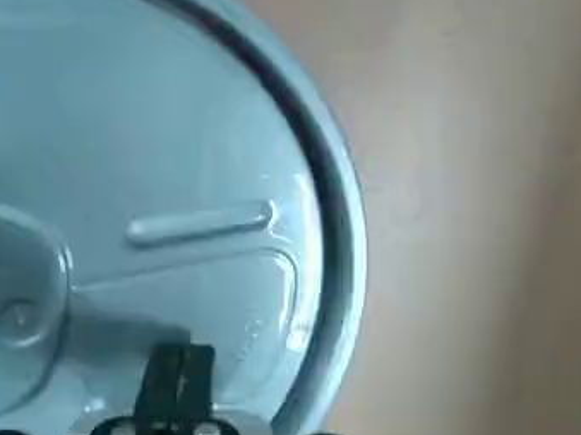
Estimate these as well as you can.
hey which is further back, point 573,213 or point 175,154
(A) point 175,154
(B) point 573,213
B
What is the true 3D distance from point 57,432 to point 175,154?
(A) 7.2 centimetres
(B) 3.6 centimetres
(C) 1.8 centimetres
A
For this image, determine the depth of point 448,331.
(A) 196.6 centimetres
(B) 75.8 centimetres
(C) 47.0 centimetres
(D) 122.1 centimetres
C
Which of point 57,432 and point 400,341 is at the greater distance from the camera?
(A) point 400,341
(B) point 57,432
A
What distance is point 156,160 from the camera at?
(A) 8.8 centimetres
(B) 5.1 centimetres
(C) 15.2 centimetres
(D) 3.0 centimetres
C
Can you tell how far point 125,81 is from the camera?
(A) 22.4 centimetres
(B) 35.0 centimetres
(C) 14.3 centimetres
C
Could you tell me how far apart point 573,213 and point 156,160 really are?
(A) 77.4 centimetres
(B) 40.3 centimetres
B
